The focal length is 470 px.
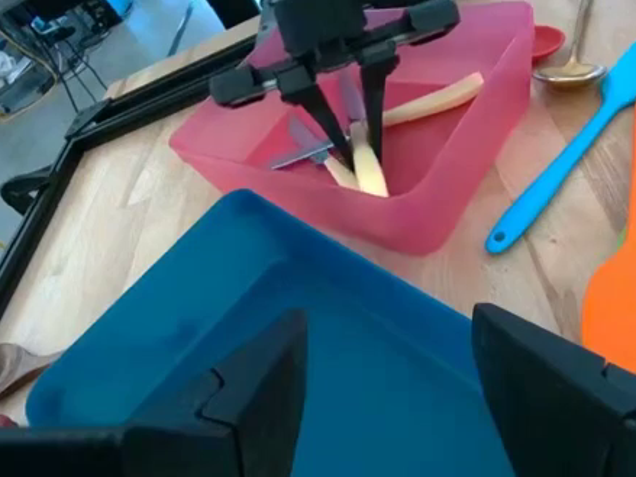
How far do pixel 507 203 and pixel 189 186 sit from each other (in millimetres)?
313

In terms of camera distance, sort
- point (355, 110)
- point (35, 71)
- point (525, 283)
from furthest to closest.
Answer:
point (35, 71), point (355, 110), point (525, 283)

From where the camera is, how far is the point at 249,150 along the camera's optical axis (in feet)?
1.494

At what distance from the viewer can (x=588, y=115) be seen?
30.8 centimetres

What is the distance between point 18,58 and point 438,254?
527.3 centimetres

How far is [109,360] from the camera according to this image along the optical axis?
30.9 cm

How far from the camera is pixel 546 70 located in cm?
34.4

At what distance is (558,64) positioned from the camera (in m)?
0.348

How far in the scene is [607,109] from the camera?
0.296 m

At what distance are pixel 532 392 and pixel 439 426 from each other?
0.168m

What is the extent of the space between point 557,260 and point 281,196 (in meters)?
0.180

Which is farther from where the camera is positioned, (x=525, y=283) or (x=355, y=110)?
(x=355, y=110)

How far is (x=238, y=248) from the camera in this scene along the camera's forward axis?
0.332 m

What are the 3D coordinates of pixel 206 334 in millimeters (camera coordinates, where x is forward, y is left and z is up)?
(339, 79, -68)

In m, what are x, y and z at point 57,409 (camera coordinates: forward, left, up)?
(0.286, 0.156, -0.102)

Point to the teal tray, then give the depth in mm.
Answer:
[180,310], 326 mm

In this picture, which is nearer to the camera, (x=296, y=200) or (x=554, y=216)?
(x=554, y=216)

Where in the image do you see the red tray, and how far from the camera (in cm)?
(477, 119), 27.8 cm

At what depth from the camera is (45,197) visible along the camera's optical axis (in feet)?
1.902
